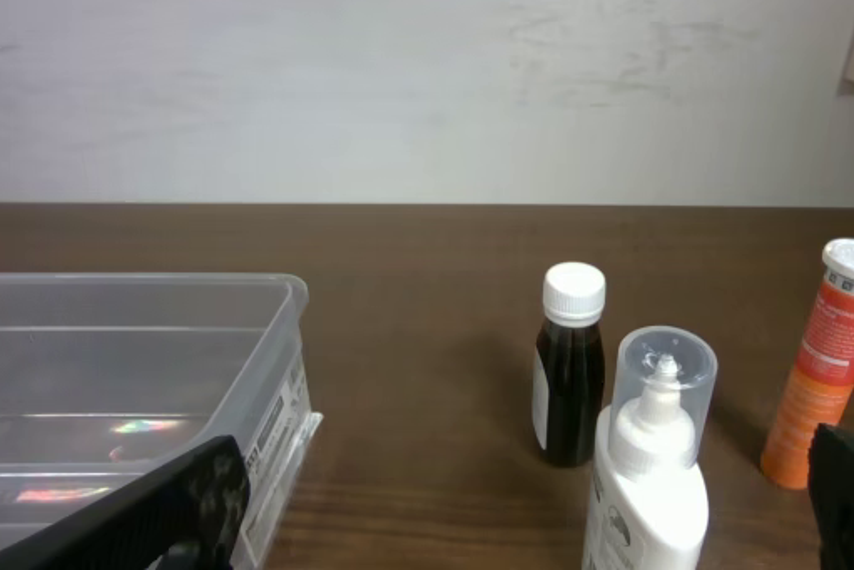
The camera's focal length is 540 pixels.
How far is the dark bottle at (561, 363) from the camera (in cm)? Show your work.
Actual size ~ 3.6 cm
Opposite edges: (533, 362), (604, 365)
Apparent size = sqrt((604 - 533)**2 + (365 - 362)**2) = 71 px
Distance = focal length * actual size / apparent size = 540 * 3.6 / 71 = 27.4 cm
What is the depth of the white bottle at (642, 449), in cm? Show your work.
Actual size ~ 3.4 cm
Opposite edges: (595, 444), (696, 455)
Apparent size = sqrt((696 - 595)**2 + (455 - 444)**2) = 102 px
Distance = focal length * actual size / apparent size = 540 * 3.4 / 102 = 18.0 cm
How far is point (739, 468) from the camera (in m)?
0.302
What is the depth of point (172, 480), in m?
0.073
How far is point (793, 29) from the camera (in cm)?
52.9
